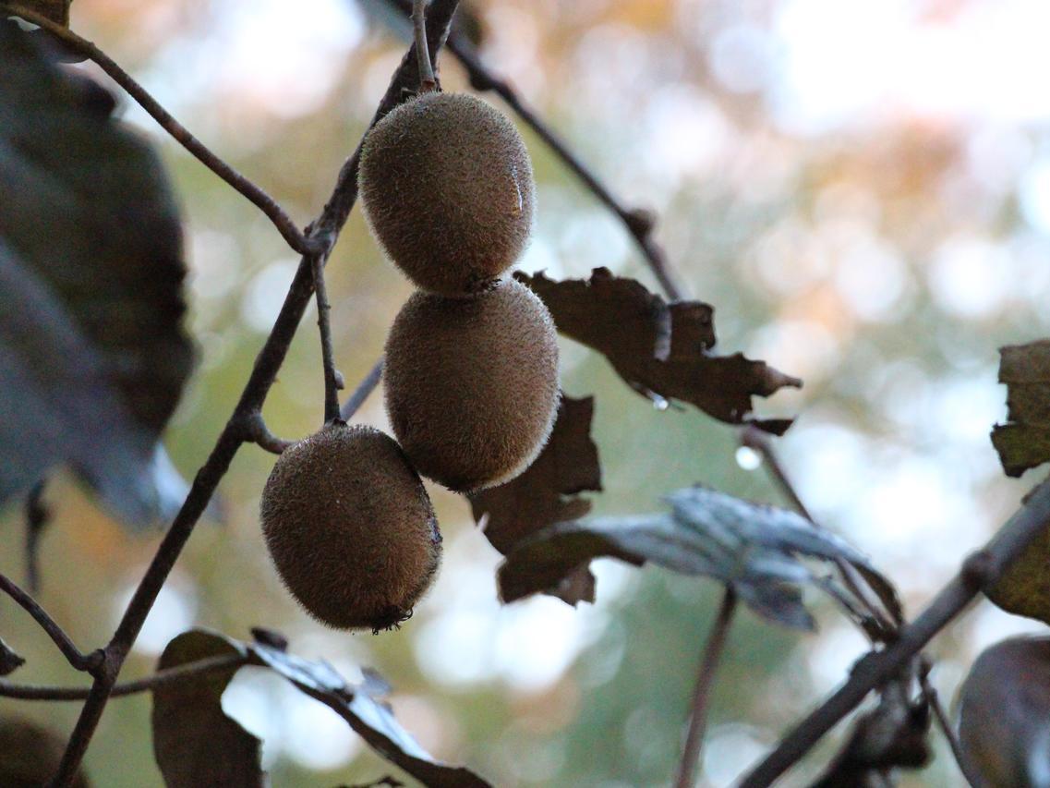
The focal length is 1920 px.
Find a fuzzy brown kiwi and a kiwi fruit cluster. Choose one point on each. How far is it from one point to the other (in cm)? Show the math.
Fuzzy brown kiwi: at (473, 383), depth ≈ 55.4 cm
Kiwi fruit cluster: at (431, 367), depth ≈ 55.6 cm
Difference across the image ≈ 1.3 cm
Depth difference = 55.6 - 55.4 = 0.2 cm
Total distance = √(difference across the image² + depth difference²) = √(1.3² + 0.2²) = 1.3 cm
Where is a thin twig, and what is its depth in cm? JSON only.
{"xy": [326, 345], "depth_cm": 54.8}
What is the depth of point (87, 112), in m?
0.641
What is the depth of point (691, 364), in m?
0.600
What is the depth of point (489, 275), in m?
0.559
